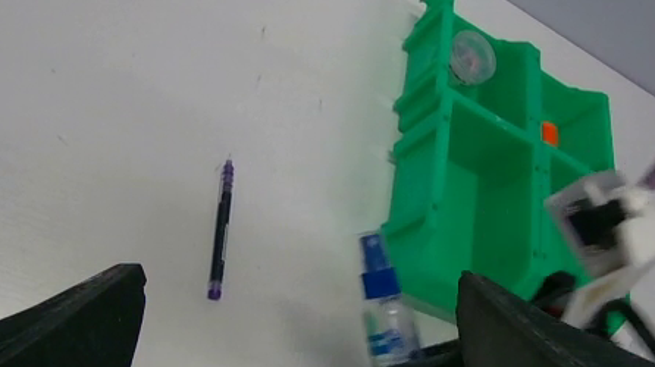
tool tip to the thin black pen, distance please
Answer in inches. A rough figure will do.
12 inches.
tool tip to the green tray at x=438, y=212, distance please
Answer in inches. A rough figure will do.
13 inches.
